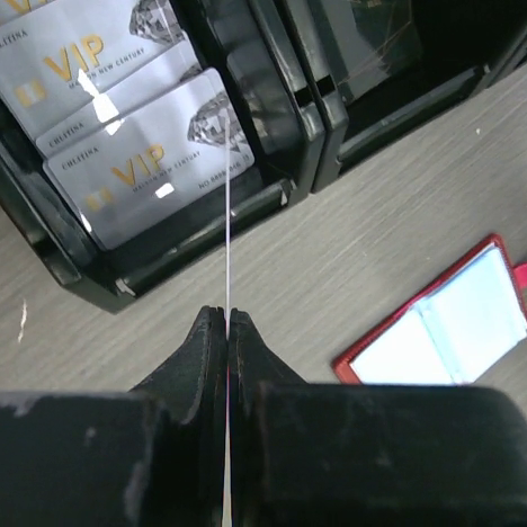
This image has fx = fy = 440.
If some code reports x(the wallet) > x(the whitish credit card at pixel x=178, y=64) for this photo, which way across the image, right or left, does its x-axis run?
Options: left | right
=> right
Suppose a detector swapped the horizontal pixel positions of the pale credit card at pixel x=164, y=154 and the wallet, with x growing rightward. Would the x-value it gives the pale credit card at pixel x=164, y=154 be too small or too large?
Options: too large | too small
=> too large
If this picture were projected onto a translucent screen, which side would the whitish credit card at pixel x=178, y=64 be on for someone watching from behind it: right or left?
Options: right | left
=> right
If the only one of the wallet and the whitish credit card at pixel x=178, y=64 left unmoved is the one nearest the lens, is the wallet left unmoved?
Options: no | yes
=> no
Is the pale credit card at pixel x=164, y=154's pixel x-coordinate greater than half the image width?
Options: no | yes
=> no
